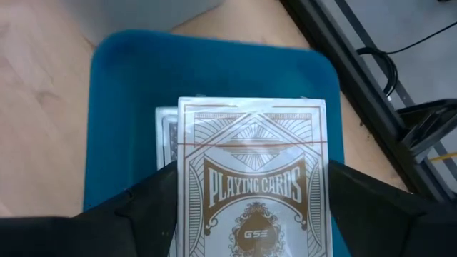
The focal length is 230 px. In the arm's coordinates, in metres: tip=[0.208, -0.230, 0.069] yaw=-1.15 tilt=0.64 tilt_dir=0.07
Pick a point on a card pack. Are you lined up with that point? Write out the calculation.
Card pack: pixel (251, 179)
Going straight down, the gripper lands at: (251, 169)
Error right in the image ≈ -0.005 m
Error up in the image ≈ -0.006 m
Image right, in the arm's axes = (cos(yaw), sin(yaw)) = (cos(-1.15), sin(-1.15)) = (0.408, -0.913)
Image up, in the arm's axes = (-sin(yaw), cos(yaw)) = (0.913, 0.408)
Move = error right × image right + error up × image up = -0.005 × (0.408, -0.913) + (-0.006) × (0.913, 0.408) = (-0.008, 0.002) m
Goal = tip + move = (0.208, -0.230) + (-0.008, 0.002) = (0.200, -0.228) m
Distance to move = √((-0.008)² + 0.002²) = 0.008 m
Lined up (within 0.02 m)? 0.008 < 0.02, so yes
